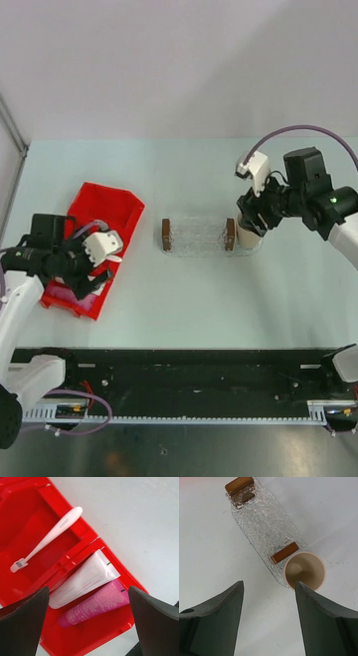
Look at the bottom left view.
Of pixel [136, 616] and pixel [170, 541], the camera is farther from pixel [170, 541].
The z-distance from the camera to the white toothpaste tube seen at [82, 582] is 0.228 m.
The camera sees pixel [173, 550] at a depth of 0.233 m.
